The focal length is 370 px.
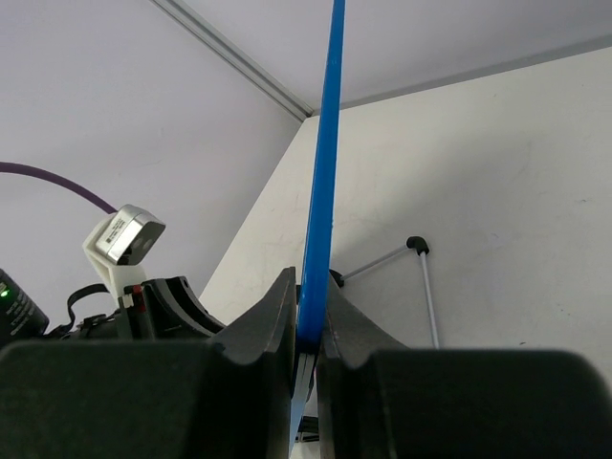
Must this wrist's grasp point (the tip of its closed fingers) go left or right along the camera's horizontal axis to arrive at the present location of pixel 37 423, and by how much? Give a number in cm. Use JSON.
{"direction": "left", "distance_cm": 2.0}

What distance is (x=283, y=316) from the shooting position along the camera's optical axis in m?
0.094

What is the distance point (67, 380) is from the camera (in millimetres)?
32

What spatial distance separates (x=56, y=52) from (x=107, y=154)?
0.177 metres

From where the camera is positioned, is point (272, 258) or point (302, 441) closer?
point (302, 441)

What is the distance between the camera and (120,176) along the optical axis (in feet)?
2.253

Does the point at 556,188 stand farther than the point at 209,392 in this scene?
Yes

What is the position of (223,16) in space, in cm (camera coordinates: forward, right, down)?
(63.9, -14.5, -37.7)

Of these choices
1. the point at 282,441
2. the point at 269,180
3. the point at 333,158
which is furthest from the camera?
the point at 269,180

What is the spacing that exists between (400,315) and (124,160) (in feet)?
1.941

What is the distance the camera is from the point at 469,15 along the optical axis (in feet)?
1.238

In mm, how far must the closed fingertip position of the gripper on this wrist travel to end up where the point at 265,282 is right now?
404

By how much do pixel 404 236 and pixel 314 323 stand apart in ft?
0.970

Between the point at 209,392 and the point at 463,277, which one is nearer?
the point at 209,392

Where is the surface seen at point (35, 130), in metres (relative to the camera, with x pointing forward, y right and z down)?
(0.620, -0.456, -0.175)

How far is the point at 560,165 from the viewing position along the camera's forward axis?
27.6cm

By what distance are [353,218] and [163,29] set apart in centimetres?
52.5

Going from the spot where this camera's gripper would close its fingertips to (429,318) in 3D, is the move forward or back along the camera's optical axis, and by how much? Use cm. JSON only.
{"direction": "forward", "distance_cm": 14.5}

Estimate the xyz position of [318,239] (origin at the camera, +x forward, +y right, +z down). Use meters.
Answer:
(0.096, 0.003, 0.001)

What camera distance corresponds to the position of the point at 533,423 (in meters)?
0.029

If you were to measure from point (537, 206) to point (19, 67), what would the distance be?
2.475ft

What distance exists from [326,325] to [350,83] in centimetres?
59.3

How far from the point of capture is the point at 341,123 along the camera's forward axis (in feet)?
2.044

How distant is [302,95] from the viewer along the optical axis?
757 millimetres

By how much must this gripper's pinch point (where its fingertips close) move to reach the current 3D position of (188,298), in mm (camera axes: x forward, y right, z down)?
(148, -93, 34)

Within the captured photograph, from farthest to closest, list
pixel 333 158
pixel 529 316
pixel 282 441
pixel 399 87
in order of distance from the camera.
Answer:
pixel 399 87 > pixel 529 316 > pixel 333 158 > pixel 282 441

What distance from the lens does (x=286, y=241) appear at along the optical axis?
0.560 m
